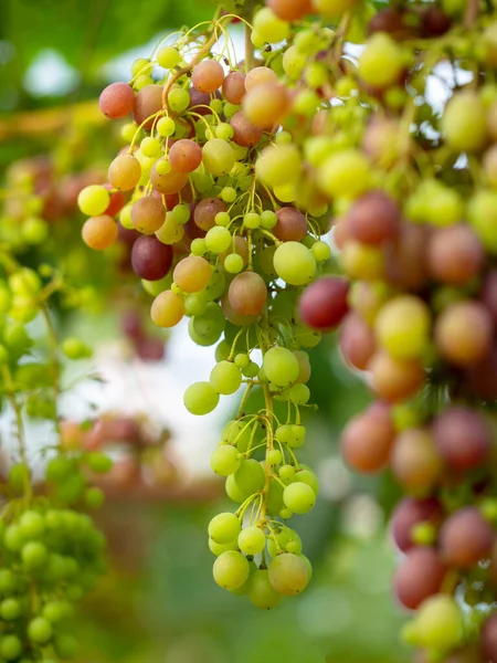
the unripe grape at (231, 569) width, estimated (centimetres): 1.4
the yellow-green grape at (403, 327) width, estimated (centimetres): 1.7
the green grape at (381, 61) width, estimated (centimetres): 1.3
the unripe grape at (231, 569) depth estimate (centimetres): 46.4
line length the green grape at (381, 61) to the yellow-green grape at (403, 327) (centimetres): 8.4
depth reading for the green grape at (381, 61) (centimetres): 37.7
